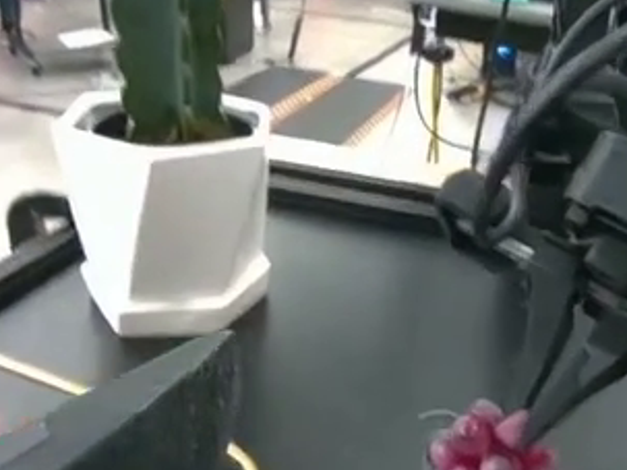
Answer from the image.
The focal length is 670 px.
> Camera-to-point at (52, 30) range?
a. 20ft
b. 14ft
b. 14ft
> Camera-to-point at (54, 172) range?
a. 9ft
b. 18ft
a. 9ft
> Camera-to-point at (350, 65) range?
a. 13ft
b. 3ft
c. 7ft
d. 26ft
a. 13ft
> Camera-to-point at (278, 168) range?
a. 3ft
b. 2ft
b. 2ft
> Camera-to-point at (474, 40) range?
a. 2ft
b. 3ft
b. 3ft
